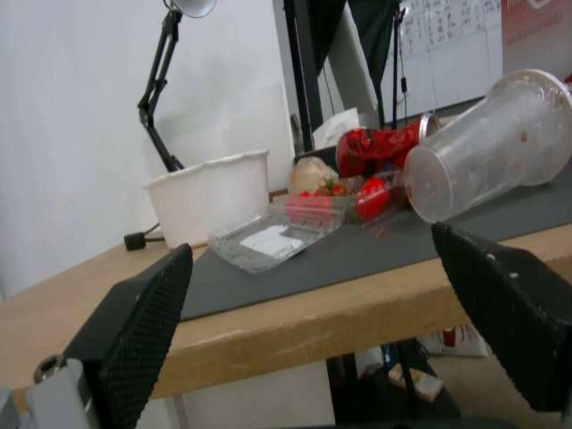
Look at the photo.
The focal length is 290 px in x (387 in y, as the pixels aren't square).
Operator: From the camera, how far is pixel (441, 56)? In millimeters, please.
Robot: 2474 millimeters.
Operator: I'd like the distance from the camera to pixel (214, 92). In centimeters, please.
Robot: 81.2 centimeters.
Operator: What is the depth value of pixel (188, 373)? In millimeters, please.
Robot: 178 millimeters.
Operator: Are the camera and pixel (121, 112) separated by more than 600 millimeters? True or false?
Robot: True.
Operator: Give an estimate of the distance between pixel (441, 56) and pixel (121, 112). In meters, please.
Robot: 2.567 meters.
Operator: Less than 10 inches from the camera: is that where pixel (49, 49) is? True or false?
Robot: False.
